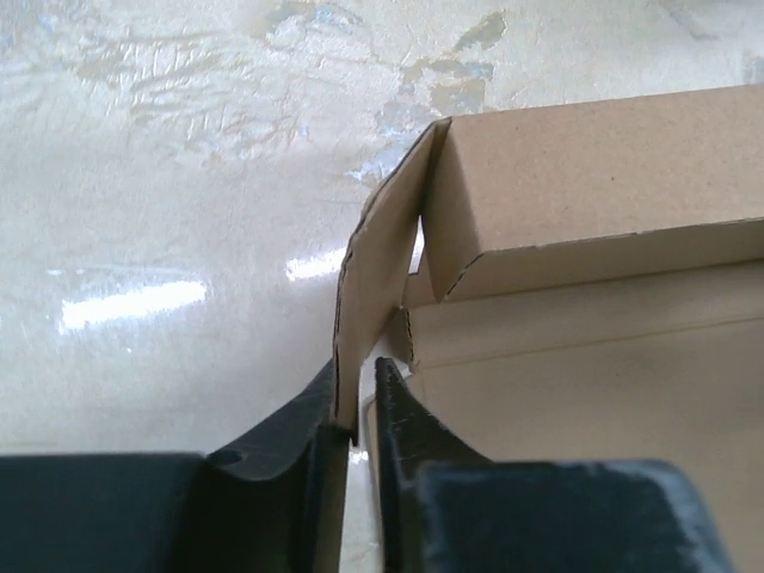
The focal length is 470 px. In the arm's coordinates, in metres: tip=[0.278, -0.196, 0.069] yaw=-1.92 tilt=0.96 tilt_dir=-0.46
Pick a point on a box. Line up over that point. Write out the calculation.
Box: pixel (579, 313)
Where the gripper would land: (348, 360)
Offset right in the picture ≈ 0.110 m
Offset up in the picture ≈ 0.022 m
Picture right, in the arm's axes = (cos(yaw), sin(yaw)) = (cos(-1.92), sin(-1.92)) = (-0.342, -0.940)
Picture up, in the arm's axes = (-sin(yaw), cos(yaw)) = (0.940, -0.342)
Move = offset right · picture right + offset up · picture up = 0.110 · (-0.342, -0.940) + 0.022 · (0.940, -0.342) = (-0.017, -0.111) m
Goal = tip + move = (0.278, -0.196) + (-0.017, -0.111) = (0.261, -0.307) m
Length of the move = √((-0.017)² + (-0.111)²) = 0.112 m
Lined up to begin with (within 0.02 m)? 0.112 ≥ 0.02, so no
